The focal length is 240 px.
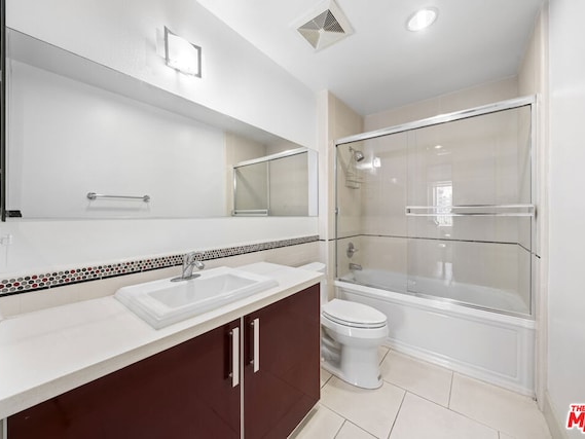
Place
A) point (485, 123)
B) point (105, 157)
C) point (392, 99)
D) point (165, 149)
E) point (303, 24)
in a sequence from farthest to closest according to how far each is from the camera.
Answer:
point (392, 99)
point (485, 123)
point (303, 24)
point (165, 149)
point (105, 157)

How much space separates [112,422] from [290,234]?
1.54m

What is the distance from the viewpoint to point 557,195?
1267 mm

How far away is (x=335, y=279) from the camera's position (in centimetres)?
237

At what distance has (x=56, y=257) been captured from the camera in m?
0.89

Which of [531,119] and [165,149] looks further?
[531,119]

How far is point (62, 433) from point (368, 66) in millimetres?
2555

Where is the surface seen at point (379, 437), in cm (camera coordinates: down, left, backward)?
(113, -45, -123)

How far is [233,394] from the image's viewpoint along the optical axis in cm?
87

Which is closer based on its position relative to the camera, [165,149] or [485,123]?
[165,149]

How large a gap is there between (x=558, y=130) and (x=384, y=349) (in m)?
1.84

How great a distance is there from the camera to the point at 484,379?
163cm

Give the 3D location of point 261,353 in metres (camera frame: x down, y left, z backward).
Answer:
(0.56, 0.13, -0.98)

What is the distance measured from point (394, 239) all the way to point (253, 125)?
6.38ft

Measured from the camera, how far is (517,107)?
65.0 inches

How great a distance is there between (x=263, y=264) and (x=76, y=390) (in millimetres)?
1112

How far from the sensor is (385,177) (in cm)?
269

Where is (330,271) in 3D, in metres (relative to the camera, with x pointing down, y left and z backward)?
(0.52, -0.37, -2.33)

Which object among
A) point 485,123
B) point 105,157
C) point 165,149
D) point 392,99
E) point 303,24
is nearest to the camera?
point 105,157

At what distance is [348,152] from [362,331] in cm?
174

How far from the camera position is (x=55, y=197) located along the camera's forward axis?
0.91 metres

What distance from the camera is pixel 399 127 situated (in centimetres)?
219

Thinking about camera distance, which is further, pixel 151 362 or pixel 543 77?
pixel 543 77
